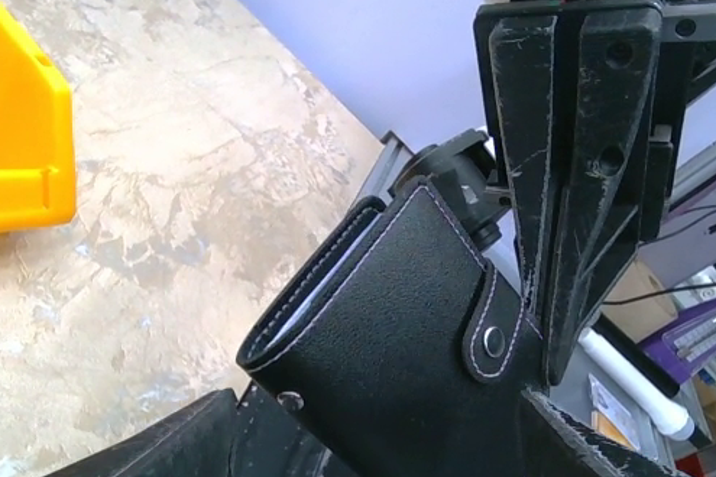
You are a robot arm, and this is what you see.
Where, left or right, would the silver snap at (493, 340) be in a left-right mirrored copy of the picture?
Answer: left
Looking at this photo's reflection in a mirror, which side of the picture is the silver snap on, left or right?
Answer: left
